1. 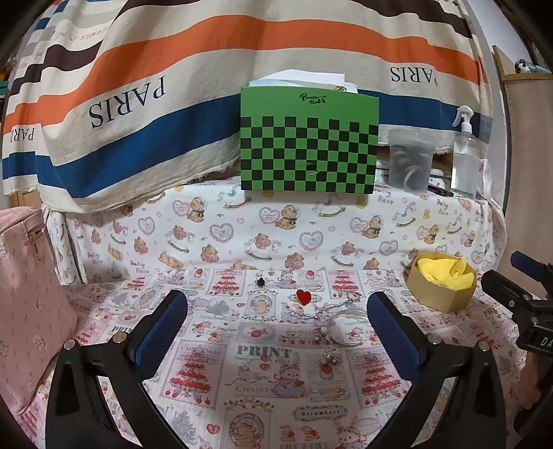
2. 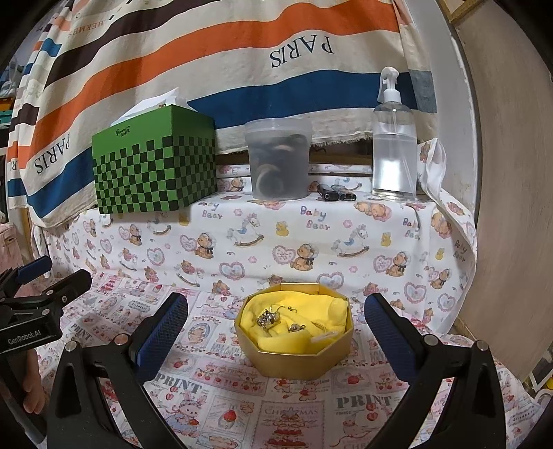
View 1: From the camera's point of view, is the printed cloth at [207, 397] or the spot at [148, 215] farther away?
It's the spot at [148, 215].

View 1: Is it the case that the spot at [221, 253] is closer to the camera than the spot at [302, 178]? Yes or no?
no

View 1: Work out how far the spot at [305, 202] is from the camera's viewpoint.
Close to 0.291 m.

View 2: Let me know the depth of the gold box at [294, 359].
Close to 0.157 m.

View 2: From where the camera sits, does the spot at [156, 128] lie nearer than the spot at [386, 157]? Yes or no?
yes

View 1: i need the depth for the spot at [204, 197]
I'd estimate 0.291 m.

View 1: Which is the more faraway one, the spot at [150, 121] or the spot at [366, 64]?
The more distant is the spot at [366, 64].

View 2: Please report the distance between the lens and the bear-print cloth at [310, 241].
0.260 m from the camera.

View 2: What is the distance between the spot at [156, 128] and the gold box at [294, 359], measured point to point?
Around 0.291 m.

